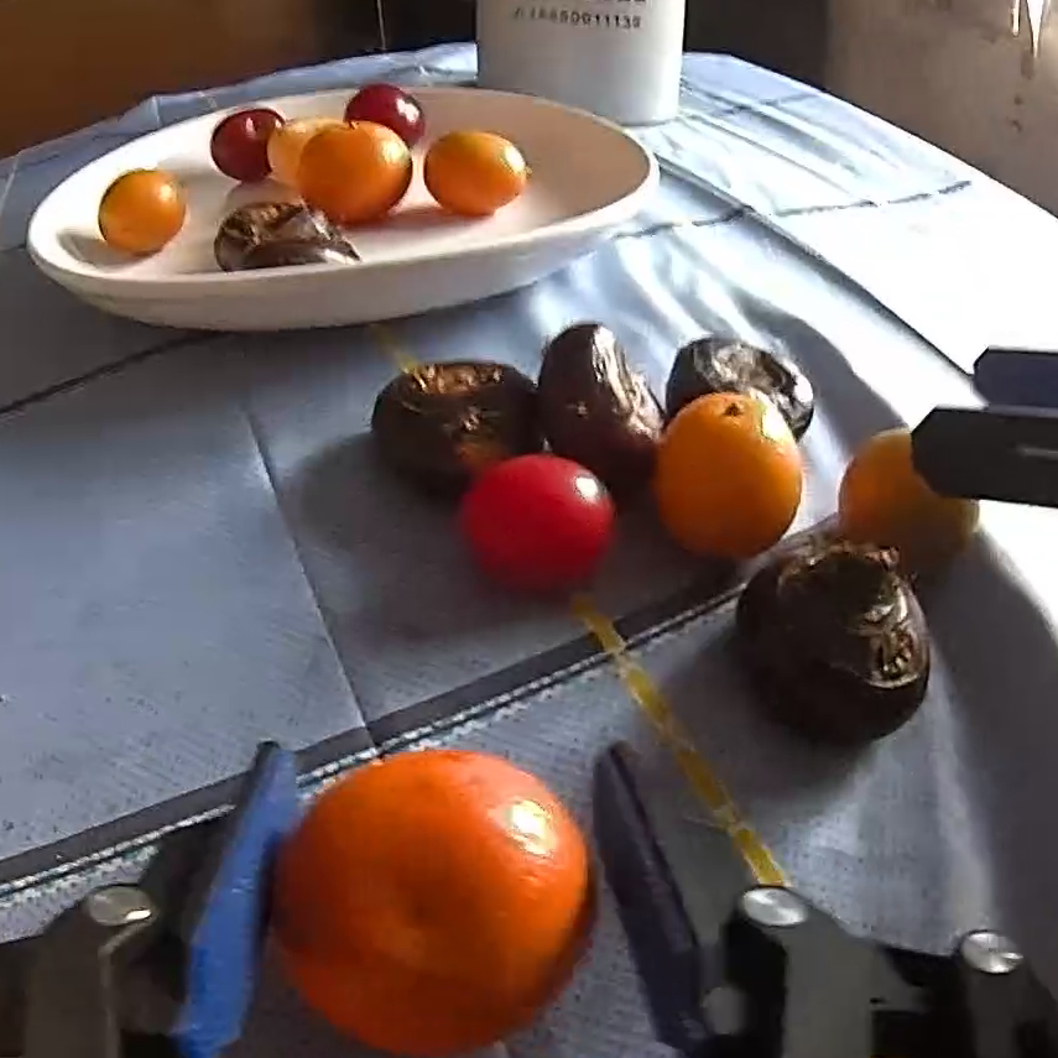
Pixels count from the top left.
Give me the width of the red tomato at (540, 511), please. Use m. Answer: approx. 0.031 m
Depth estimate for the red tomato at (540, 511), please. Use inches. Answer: approx. 5.9 in
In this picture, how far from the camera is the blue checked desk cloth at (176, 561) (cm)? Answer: approx. 17.4 cm
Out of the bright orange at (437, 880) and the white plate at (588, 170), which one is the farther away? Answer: the white plate
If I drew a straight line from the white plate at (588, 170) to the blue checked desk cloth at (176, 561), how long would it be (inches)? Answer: approx. 9.8 in
